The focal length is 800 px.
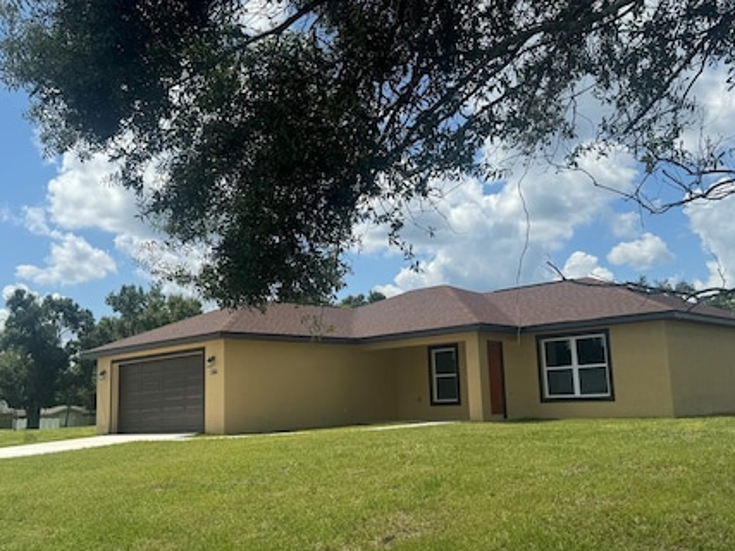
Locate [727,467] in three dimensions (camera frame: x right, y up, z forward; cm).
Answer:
(433, -231, 960)

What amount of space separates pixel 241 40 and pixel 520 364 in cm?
1657

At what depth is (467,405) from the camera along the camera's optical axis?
21.5 m

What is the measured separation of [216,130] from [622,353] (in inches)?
602

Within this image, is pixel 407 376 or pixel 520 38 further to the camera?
pixel 407 376

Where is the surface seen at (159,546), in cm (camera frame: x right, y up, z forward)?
(-206, -268, 791)

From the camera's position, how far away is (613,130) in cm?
669

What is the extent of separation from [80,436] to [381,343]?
9504 mm

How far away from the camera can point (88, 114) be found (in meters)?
5.72

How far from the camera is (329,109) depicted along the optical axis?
224 inches

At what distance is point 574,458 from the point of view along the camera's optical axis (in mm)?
10574

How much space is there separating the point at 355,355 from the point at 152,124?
59.2ft

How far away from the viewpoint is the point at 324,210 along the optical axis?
5912 millimetres

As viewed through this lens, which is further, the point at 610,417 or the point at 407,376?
the point at 407,376

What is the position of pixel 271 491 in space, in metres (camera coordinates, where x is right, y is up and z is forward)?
(-1.19, -2.66, 9.86)

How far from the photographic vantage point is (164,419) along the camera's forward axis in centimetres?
2293

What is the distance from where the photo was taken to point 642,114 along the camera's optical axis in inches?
255

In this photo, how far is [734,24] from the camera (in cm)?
642

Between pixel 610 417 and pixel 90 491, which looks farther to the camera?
pixel 610 417

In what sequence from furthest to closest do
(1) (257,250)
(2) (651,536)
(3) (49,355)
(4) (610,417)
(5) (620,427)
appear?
(3) (49,355) > (4) (610,417) > (5) (620,427) > (2) (651,536) > (1) (257,250)

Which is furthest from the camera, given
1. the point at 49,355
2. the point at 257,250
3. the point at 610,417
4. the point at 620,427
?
the point at 49,355

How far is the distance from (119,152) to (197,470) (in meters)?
6.78

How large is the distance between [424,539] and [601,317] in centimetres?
1253
